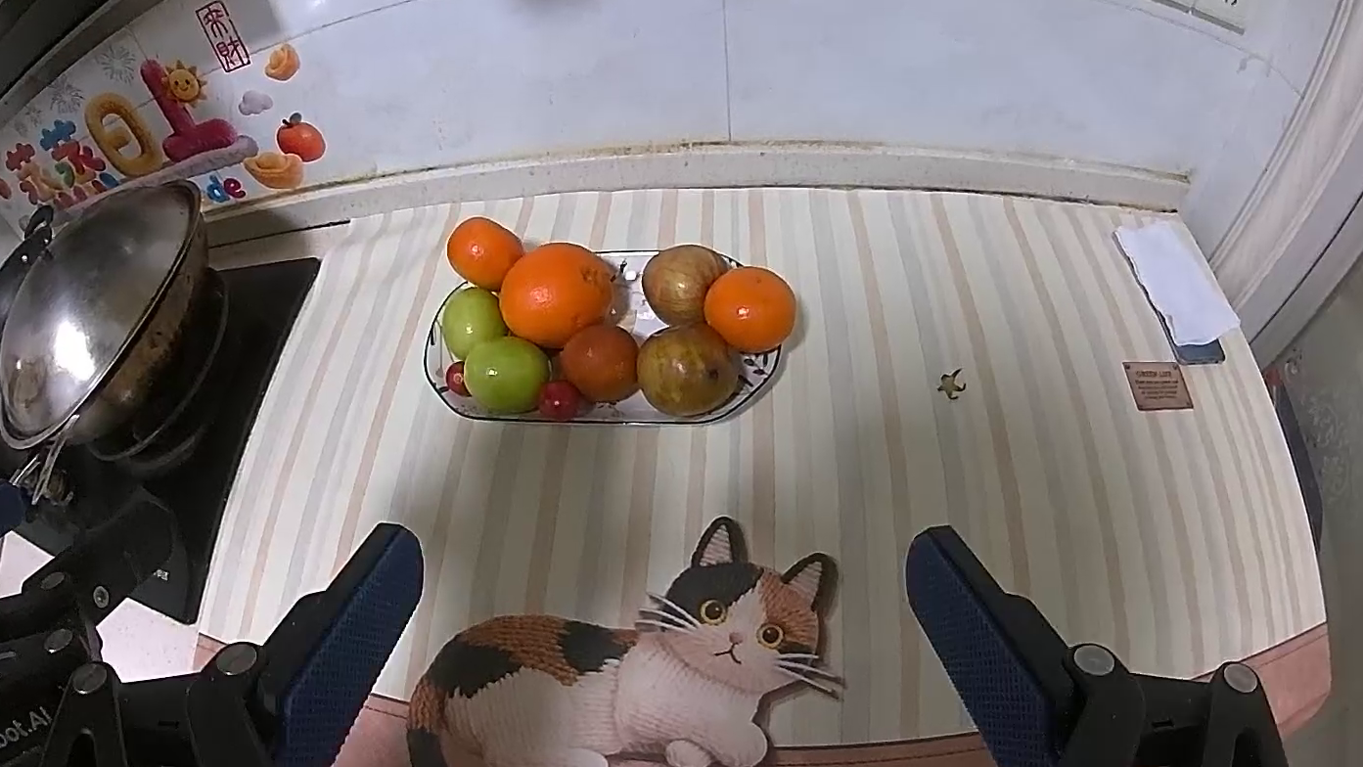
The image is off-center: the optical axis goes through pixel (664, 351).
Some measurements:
Q: Can you work out the 3D position of the green apple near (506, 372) relative to the camera? Please use x forward, y left, z up and give the numbers in inches.
A: [16.0, 4.2, -0.3]
